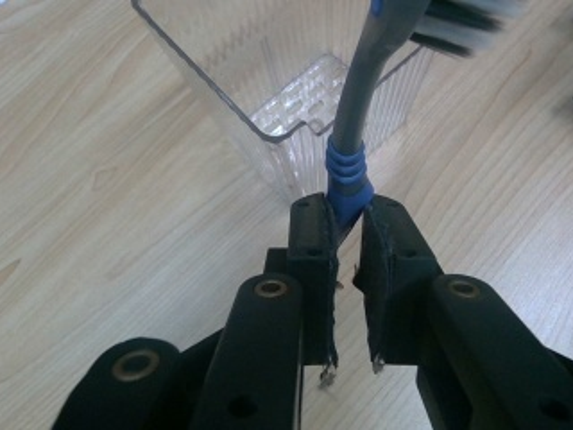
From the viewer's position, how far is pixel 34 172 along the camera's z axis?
0.278m

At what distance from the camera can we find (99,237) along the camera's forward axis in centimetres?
25.7

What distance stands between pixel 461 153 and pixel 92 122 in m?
0.256

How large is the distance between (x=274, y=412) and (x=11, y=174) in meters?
0.305

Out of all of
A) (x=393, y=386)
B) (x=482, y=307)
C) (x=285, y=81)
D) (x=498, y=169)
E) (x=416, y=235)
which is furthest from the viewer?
(x=285, y=81)

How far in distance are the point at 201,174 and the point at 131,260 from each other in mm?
70

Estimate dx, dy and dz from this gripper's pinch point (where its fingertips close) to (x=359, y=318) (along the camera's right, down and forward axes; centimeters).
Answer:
(2.6, 5.2, 10.9)

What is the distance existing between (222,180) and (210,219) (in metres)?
0.028

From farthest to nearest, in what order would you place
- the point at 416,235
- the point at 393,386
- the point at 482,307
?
1. the point at 393,386
2. the point at 416,235
3. the point at 482,307

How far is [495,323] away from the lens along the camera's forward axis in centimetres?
6.1

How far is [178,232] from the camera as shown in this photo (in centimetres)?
25.1

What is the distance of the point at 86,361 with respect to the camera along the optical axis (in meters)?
0.235

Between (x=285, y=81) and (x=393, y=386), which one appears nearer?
(x=393, y=386)

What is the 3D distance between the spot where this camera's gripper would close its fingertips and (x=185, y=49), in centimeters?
13.8

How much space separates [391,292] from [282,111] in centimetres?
21.1

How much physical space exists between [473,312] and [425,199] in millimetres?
184

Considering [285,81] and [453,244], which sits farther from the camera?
[285,81]

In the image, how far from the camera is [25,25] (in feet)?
1.058

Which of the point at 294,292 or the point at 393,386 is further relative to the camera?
the point at 393,386

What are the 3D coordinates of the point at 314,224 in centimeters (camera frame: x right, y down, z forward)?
(0.7, 0.2, 9.3)

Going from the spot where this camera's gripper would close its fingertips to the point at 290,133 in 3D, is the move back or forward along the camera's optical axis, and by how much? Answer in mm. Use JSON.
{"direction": "forward", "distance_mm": 32}

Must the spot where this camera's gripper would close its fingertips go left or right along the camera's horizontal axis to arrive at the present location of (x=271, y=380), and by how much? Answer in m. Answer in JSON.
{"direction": "left", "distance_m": 0.018}

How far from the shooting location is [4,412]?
9.12 inches

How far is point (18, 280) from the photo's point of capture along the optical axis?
25.5 cm

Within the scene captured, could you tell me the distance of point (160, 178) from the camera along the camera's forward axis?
10.41 inches

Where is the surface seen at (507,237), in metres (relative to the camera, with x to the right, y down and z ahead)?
(0.132, 0.013, 0.224)

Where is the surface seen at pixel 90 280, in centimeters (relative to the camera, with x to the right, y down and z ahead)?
(-12.2, 4.1, 24.9)
